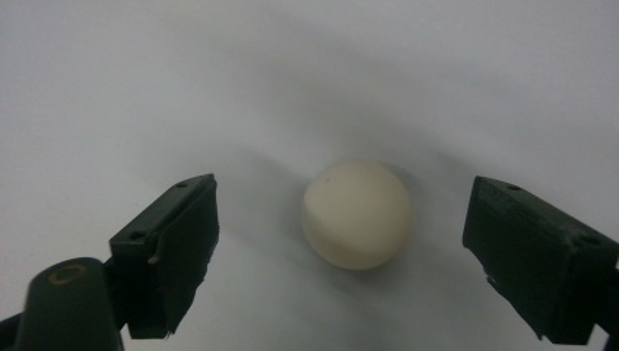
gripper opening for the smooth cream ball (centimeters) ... 4
